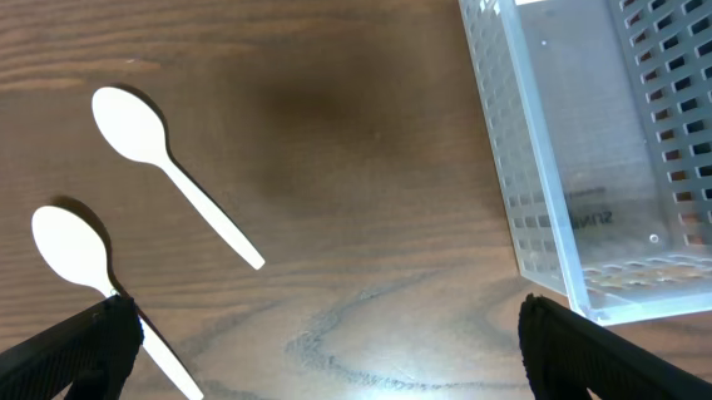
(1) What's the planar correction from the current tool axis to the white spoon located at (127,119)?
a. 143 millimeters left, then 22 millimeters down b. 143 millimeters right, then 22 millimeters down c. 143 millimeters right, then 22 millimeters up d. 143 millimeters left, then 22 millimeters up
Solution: a
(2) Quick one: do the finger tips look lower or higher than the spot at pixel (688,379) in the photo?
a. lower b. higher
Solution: b
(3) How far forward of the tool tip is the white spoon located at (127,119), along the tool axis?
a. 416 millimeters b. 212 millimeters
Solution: b
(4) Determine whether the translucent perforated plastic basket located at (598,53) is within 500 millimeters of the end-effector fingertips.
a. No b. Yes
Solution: b
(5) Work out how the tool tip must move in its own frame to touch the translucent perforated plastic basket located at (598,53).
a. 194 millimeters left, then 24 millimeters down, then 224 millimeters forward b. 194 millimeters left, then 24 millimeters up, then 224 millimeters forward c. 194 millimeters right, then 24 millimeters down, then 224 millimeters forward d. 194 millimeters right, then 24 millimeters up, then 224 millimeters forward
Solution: d
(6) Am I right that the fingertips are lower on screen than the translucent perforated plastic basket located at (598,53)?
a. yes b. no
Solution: a
